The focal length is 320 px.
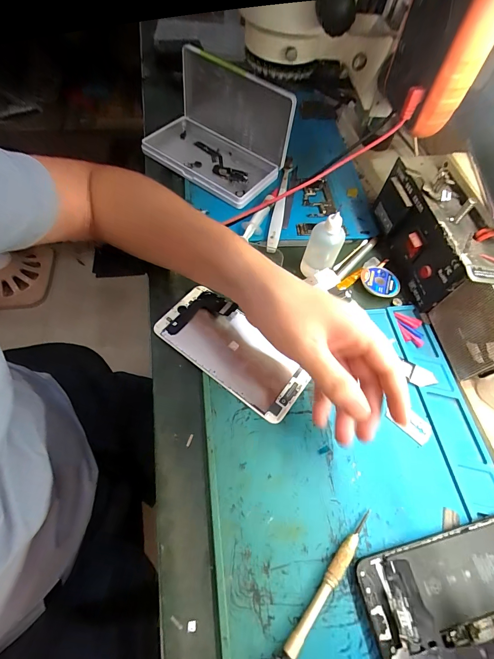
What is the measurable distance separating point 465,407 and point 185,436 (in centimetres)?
26.8

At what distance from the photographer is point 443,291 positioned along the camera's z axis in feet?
1.052

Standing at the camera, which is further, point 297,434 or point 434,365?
point 434,365

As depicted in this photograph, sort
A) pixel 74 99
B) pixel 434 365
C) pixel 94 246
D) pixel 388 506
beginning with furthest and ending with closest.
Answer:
pixel 94 246
pixel 74 99
pixel 434 365
pixel 388 506

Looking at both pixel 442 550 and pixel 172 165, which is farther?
pixel 172 165

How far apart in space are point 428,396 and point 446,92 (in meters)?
0.261

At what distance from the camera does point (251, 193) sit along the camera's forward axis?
42.4 cm

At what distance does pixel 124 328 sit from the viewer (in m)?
1.243

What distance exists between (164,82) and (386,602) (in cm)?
72.8

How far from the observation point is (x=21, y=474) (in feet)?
0.989

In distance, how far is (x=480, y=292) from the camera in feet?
0.923

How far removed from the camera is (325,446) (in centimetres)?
28.3

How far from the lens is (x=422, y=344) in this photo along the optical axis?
1.109 feet

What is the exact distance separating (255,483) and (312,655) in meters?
0.111

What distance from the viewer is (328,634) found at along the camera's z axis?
222 mm

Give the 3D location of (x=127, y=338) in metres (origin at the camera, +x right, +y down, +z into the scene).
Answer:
(-0.463, 0.036, 1.245)

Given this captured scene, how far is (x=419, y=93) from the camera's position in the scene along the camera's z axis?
26.1 cm

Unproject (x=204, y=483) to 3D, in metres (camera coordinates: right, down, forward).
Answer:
(-0.035, 0.126, 0.261)

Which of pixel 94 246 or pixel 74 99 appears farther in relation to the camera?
pixel 94 246

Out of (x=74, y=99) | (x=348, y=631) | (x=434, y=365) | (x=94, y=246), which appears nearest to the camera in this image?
(x=348, y=631)

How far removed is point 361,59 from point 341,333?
32.0 centimetres

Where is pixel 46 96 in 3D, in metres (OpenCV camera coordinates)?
(-0.554, -0.641, 0.885)

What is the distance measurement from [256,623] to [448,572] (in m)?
0.146
